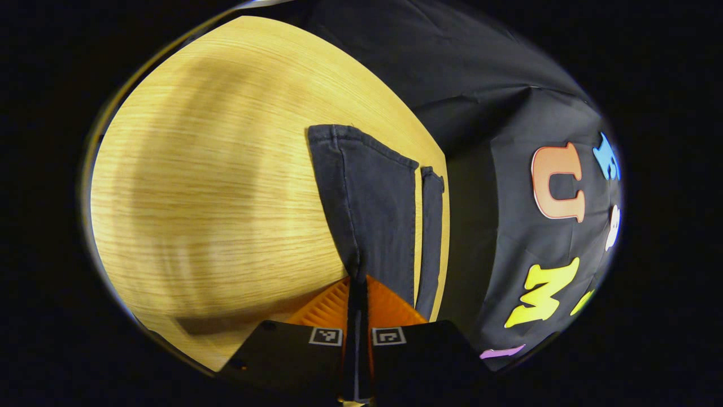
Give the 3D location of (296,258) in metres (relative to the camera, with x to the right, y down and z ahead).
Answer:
(-0.041, 0.039, 0.108)

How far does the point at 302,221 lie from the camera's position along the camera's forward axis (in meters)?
0.11

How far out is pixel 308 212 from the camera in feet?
0.39

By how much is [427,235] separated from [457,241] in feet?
1.20

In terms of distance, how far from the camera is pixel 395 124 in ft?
0.81

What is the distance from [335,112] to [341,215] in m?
0.10

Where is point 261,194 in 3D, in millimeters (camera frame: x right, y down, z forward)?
(-55, -8, 91)

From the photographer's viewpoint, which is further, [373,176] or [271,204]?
[373,176]

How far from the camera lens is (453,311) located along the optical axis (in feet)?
1.89

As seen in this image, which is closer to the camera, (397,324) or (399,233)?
(397,324)

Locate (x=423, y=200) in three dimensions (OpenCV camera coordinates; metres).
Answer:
(0.119, -0.012, 0.324)

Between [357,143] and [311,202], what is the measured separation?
75 mm

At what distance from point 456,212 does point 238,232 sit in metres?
0.69

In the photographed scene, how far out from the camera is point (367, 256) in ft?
0.53

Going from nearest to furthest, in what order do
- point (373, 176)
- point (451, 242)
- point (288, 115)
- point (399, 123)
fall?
point (288, 115), point (373, 176), point (399, 123), point (451, 242)

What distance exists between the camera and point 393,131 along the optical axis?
23.8cm

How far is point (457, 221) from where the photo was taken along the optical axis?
60.7 centimetres

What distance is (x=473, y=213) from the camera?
557 millimetres

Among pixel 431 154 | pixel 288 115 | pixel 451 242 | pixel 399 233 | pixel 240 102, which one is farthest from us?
pixel 451 242

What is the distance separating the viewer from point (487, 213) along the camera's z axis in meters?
0.51

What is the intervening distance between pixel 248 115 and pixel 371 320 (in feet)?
0.49

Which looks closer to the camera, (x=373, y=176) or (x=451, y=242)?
(x=373, y=176)

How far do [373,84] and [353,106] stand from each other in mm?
93
